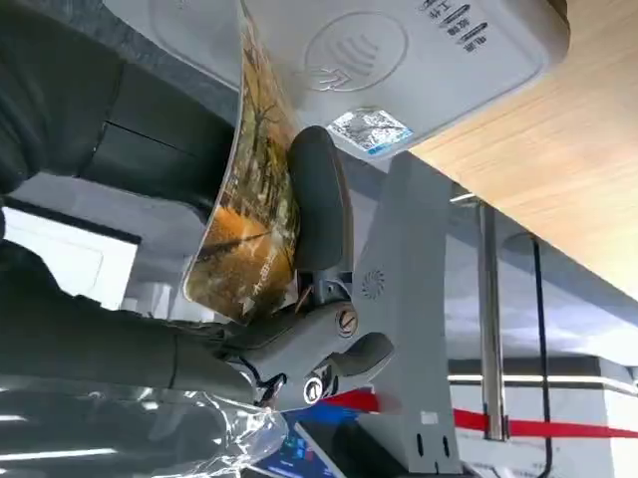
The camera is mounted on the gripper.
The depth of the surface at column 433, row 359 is 117.6 cm.
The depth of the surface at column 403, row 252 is 122.6 cm.
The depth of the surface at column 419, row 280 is 123.3 cm.
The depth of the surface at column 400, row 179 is 134.8 cm.
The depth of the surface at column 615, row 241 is 29.8 cm.
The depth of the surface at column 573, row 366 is 490.4 cm.
